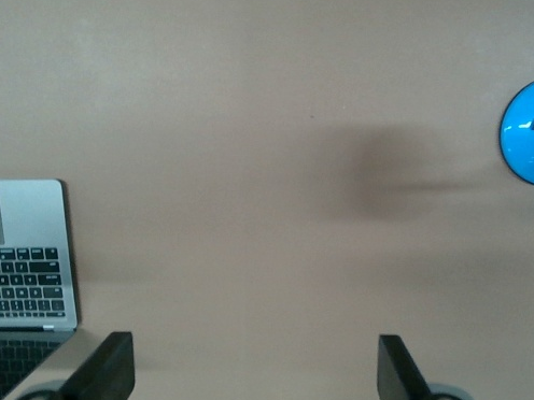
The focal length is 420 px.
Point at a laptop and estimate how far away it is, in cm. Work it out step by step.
Pixel: (8, 289)
Edges: (8, 181), (8, 393)
Apparent size = 393 - 181 = 212 px
Actual size: about 25.9 cm
Depth = focal length * actual size / apparent size = 420 * 25.9 / 212 = 51.3 cm
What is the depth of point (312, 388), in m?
0.598
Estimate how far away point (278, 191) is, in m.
0.550
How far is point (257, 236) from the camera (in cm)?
56.0
